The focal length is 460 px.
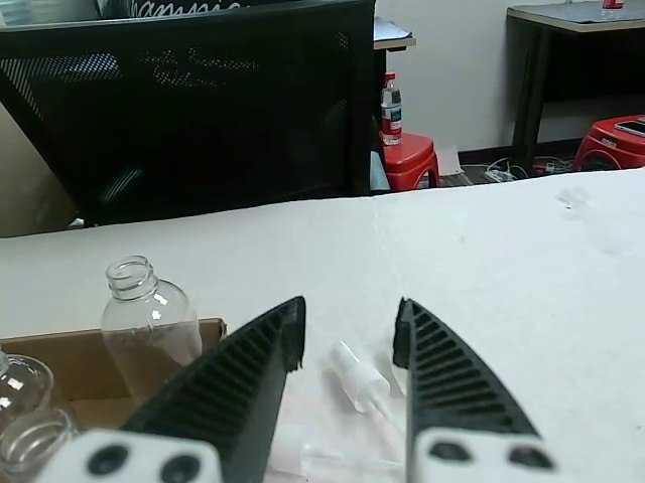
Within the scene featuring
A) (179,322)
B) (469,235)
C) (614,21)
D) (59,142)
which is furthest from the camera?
(614,21)

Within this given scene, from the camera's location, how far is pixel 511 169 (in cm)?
165.3

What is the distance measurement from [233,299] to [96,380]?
11.1 cm

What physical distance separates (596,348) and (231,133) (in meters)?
0.441

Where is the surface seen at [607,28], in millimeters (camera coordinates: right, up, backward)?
(749, 539, -1181)

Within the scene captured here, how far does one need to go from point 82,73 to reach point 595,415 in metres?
0.552

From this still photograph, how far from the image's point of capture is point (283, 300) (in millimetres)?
346

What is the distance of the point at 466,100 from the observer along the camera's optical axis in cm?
163.9

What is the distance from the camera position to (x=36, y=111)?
52.6cm

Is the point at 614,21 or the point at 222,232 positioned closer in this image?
the point at 222,232

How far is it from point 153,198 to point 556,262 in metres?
0.479

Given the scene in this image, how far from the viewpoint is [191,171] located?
0.588 metres

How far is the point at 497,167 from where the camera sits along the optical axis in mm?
1693

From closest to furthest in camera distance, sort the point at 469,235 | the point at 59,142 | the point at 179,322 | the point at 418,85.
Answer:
the point at 179,322, the point at 469,235, the point at 59,142, the point at 418,85

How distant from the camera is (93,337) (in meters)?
0.256

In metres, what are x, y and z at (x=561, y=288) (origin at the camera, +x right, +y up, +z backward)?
(0.172, -0.037, -0.324)

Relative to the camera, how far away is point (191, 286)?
1.227ft

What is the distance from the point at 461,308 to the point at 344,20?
0.325 meters

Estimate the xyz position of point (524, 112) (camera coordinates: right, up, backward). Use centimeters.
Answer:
(70.4, 42.4, -156.4)

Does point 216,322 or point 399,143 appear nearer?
point 216,322

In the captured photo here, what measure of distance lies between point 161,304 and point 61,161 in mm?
454

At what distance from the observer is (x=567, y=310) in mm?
306

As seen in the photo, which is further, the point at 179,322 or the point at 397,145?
the point at 397,145
